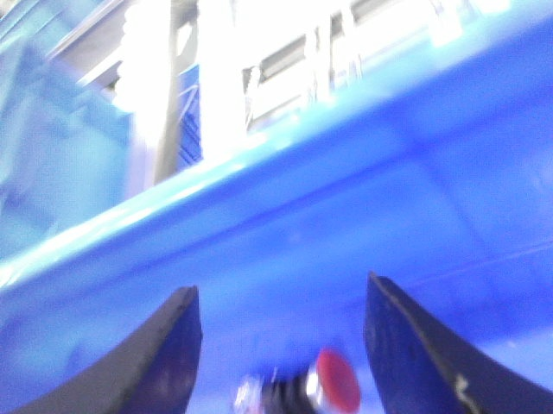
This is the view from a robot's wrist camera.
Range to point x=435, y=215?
about 20.9 cm
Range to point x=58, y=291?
about 25.4 cm
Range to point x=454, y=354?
about 7.7 cm
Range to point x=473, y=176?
about 18.4 cm
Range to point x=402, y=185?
about 18.6 cm
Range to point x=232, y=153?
about 17.6 cm
